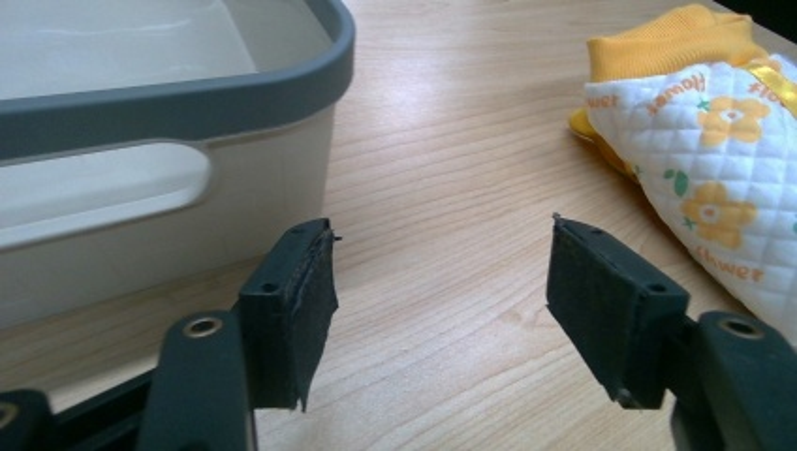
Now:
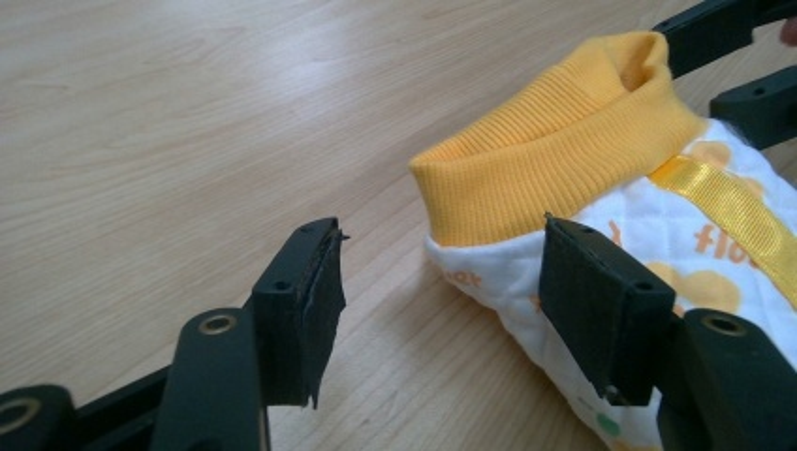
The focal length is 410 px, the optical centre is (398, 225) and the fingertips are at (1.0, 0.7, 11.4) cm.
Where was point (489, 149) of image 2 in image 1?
[636, 39]
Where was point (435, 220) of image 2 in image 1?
[595, 70]
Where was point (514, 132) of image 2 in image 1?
[648, 33]
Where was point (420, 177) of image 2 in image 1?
[593, 45]
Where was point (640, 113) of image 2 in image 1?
[726, 32]
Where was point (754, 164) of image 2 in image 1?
[796, 73]
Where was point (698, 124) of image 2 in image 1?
[763, 48]
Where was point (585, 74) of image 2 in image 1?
[697, 14]
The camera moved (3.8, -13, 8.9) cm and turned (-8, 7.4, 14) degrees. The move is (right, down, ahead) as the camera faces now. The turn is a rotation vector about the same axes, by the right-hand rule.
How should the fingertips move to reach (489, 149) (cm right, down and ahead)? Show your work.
Match in image 1: (636, 39)
Lens distortion: small
With the camera's turn undone = (636, 39) rotated by (8, -7.4, -14) degrees = (528, -70)
Disparity in y = -70 - 149 = -219 px
Pixels from centre = -70 - 225 = -295 px
Depth = (focal length * move down - pixels from centre * move ahead) / disparity = (410 * (-13) - (-295) * 8.9) / (-219) = (-5330 - (-2625.5)) / (-219) = -2704.5 / (-219) = 12.3 cm
Right of the camera = (x - centre x) * depth / focal length = (489 - 398) * 12.3 / 410 = 2.7 cm
Down from the camera = (y - centre y) * depth / focal length = (149 - 225) * 12.3 / 410 = -2.3 cm
Offset = (right, down, depth) - fingertips = (2.7, -2.3, 12.3) - (1.0, 0.7, 11.4) = (1.7, -3.0, 0.9) cm
Between the fingers? no
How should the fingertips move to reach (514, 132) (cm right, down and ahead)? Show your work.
Match in image 1: (648, 33)
Lens distortion: small
With the camera's turn undone = (648, 33) rotated by (8, -7.4, -14) degrees = (538, -79)
Disparity in y = -79 - 132 = -211 px
Pixels from centre = -79 - 225 = -304 px
Depth = (focal length * move down - pixels from centre * move ahead) / disparity = (410 * (-13) - (-304) * 8.9) / (-211) = (-5330 - (-2705.6)) / (-211) = -2624.4 / (-211) = 12.4 cm
Right of the camera = (x - centre x) * depth / focal length = (514 - 398) * 12.4 / 410 = 3.5 cm
Down from the camera = (y - centre y) * depth / focal length = (132 - 225) * 12.4 / 410 = -2.8 cm
Offset = (right, down, depth) - fingertips = (3.5, -2.8, 12.4) - (1.0, 0.7, 11.4) = (2.5, -3.5, 1.0) cm
Between the fingers? no
